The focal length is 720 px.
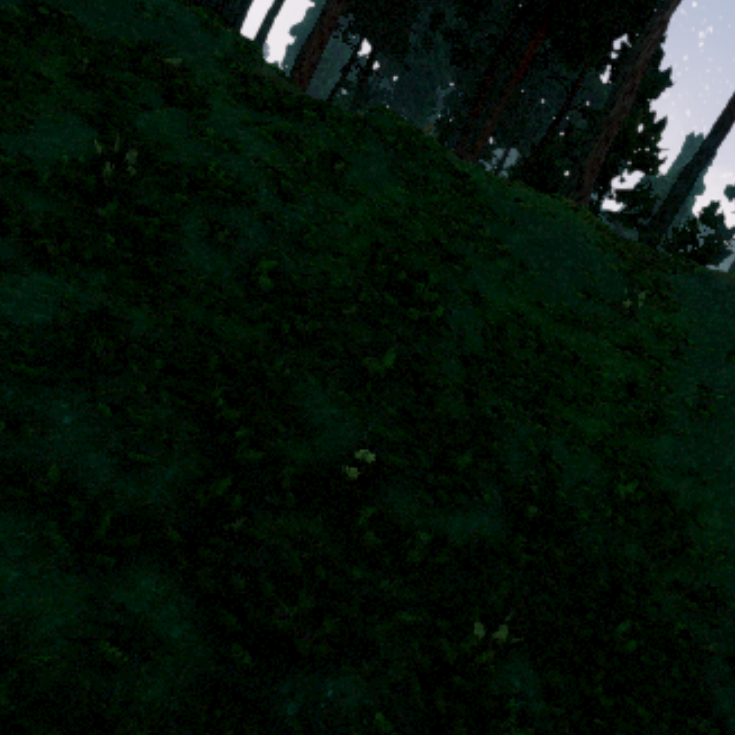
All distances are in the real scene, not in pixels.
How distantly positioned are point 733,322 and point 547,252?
5.07 metres

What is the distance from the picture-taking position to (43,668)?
6.14m

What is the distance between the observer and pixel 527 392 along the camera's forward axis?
13916 millimetres

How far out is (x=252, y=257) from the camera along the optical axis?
43.5ft

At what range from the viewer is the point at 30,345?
9376 mm

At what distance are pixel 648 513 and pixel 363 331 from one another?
618 cm

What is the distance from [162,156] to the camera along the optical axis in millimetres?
14220

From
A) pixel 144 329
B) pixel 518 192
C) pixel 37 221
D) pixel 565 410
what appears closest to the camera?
pixel 144 329

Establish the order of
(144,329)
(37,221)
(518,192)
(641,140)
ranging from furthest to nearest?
(641,140) > (518,192) > (37,221) > (144,329)

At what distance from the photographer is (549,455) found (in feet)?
41.8

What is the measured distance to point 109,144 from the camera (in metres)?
13.8

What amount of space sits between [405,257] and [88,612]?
10011 millimetres

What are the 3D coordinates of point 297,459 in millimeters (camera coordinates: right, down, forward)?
(-834, 1229, 9477)

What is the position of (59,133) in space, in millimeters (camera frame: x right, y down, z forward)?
(-4898, -3710, 13747)

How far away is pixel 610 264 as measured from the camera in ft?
60.0

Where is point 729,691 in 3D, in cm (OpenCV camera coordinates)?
(548, 489, 961)

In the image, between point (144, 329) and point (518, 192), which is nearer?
point (144, 329)

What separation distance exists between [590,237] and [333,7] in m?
15.4

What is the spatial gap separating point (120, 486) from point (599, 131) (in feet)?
72.3

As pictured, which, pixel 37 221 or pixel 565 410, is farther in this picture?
pixel 565 410

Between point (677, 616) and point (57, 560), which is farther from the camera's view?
point (677, 616)

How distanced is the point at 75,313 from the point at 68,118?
5.71 meters

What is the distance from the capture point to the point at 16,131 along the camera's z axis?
533 inches
